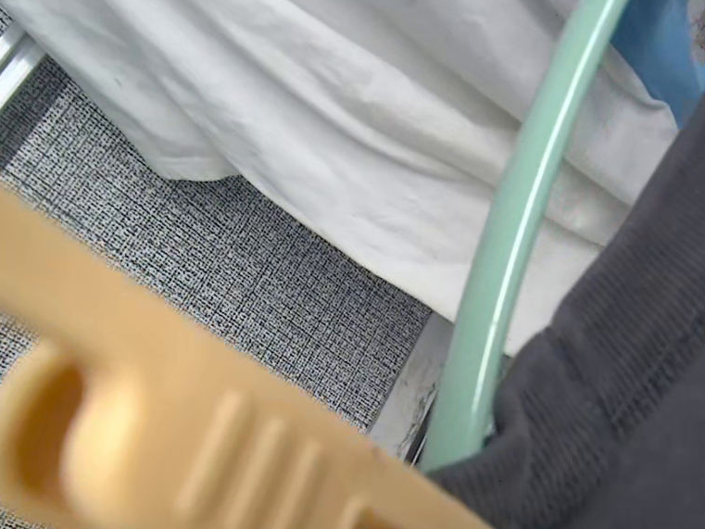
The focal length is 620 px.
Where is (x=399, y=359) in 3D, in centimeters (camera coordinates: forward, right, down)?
(70.5, 5.7, 10.6)

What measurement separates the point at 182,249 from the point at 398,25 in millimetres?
337

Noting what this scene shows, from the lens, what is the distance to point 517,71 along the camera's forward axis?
15.51 inches

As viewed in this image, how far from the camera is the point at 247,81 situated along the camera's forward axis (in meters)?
0.430

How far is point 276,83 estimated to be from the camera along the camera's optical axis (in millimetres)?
432

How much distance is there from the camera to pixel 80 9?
448 mm

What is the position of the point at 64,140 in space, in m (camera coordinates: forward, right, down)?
(0.592, -0.257, -0.101)

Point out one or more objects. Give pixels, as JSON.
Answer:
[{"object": "beige clothespin", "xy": [254, 497]}, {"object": "mint hanger", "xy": [535, 170]}]

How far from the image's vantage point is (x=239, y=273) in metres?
0.672

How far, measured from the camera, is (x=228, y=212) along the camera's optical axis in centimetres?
66.8

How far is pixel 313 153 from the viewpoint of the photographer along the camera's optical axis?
1.513 ft

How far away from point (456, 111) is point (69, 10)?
26.9 centimetres

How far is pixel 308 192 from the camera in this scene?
47.1 centimetres

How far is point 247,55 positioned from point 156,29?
5.6 centimetres
